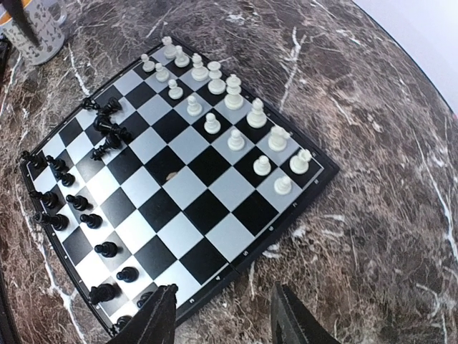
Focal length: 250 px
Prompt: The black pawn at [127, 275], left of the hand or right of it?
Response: left

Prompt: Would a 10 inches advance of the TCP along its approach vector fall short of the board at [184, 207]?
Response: No.

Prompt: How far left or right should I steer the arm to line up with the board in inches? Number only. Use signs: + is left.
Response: 1.4

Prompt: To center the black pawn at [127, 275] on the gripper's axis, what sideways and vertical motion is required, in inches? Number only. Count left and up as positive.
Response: (3.4, -3.2)

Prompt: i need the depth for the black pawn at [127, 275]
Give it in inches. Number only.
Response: 7.8

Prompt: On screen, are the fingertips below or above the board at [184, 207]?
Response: Below.

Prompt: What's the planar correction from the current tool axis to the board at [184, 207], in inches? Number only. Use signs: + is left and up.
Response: (1.4, -1.5)

